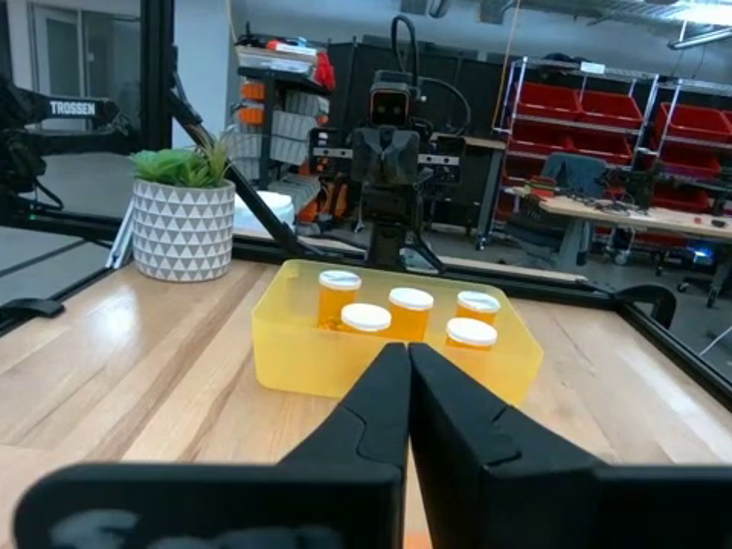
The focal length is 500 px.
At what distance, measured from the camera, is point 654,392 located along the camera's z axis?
0.525 metres

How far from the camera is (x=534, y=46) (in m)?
4.613

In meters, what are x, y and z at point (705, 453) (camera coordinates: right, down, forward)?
(0.294, 0.155, 0.429)

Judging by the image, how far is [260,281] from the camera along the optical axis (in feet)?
2.248

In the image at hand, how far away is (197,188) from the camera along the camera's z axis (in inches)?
23.86

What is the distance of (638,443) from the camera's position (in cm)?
43.0

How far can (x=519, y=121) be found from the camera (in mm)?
4221

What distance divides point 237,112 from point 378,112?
237.3 centimetres

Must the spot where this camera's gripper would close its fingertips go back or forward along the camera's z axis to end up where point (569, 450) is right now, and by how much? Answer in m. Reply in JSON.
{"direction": "back", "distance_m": 0.047}

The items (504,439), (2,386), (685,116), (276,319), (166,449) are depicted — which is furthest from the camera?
(685,116)

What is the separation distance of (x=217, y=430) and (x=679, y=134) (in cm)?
440.6

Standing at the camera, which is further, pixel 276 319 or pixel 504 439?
pixel 276 319

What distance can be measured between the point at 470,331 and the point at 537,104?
4.196 m

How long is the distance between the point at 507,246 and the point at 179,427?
4254 millimetres

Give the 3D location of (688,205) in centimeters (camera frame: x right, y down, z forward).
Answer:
(231.5, -49.8, 356.8)

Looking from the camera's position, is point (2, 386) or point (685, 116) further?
point (685, 116)

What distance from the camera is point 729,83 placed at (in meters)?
4.557

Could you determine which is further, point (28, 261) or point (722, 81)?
point (722, 81)

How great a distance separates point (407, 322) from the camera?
1.633 feet

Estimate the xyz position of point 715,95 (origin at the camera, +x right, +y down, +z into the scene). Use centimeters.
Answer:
(285.1, -146.2, 405.0)

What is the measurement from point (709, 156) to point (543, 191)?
1869 millimetres

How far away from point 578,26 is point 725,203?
7.053 feet

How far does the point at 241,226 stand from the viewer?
856 mm

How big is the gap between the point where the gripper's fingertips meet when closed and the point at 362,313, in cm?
34.1

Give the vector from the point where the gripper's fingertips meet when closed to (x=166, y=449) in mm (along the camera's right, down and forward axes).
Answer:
(-149, 104, 232)

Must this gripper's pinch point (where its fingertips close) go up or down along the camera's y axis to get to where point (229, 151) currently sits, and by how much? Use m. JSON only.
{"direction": "up", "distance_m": 0.189}

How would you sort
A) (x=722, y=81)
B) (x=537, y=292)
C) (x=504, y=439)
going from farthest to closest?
(x=722, y=81)
(x=537, y=292)
(x=504, y=439)
